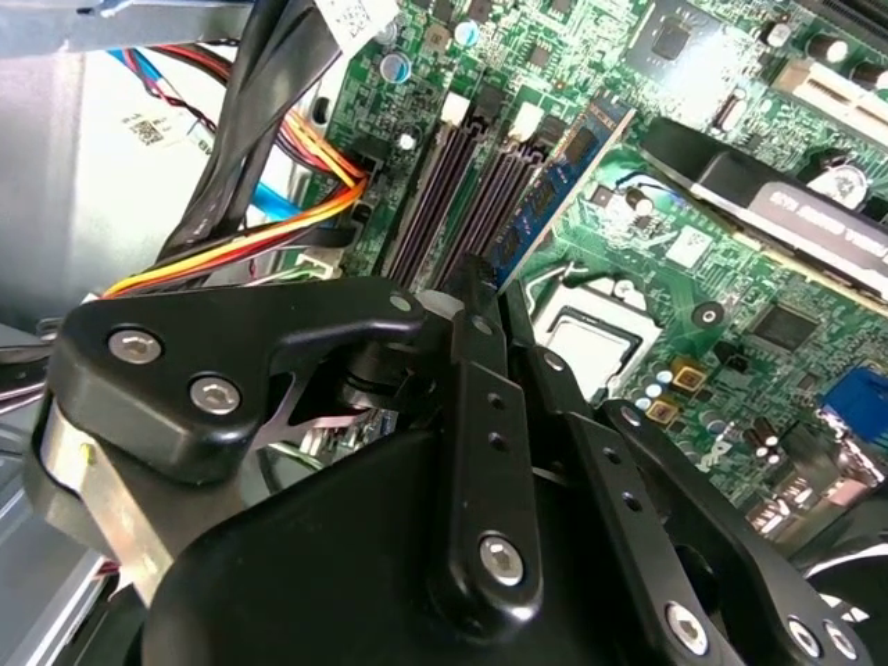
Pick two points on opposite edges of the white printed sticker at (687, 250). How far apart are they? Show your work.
True size ≈ 1.3 cm
Edge pixels: (679, 264), (699, 232)
Size in pixels = √((699 − 679)² + (264 − 232)²) = 38 px
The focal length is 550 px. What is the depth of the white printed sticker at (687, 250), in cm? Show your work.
Depth = focal length × true size / size in pixels = 550 × 1.3 / 38 = 18.8 cm
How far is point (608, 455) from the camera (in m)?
0.097
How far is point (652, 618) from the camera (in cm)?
6.5
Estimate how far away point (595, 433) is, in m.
0.101
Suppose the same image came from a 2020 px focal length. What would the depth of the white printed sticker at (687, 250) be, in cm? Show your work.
Depth = focal length × true size / size in pixels = 2020 × 1.3 / 38 = 69.1 cm
